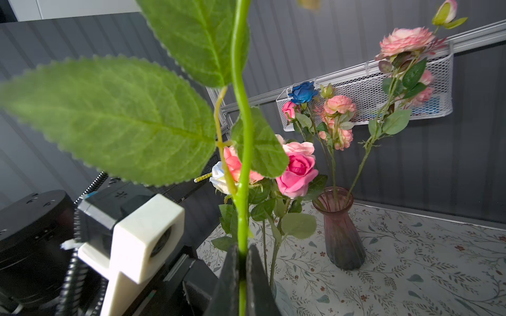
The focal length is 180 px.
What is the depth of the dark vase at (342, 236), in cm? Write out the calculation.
Actual size ≈ 22.6 cm
Edge pixels: (329, 187), (352, 269)
Apparent size = sqrt((352 - 329)^2 + (269 - 187)^2) = 85 px
Distance from the camera = focal length * actual size / apparent size = 180 * 22.6 / 85 = 47.9 cm
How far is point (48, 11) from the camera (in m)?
0.529
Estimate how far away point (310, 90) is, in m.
0.458
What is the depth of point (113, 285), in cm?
9.5
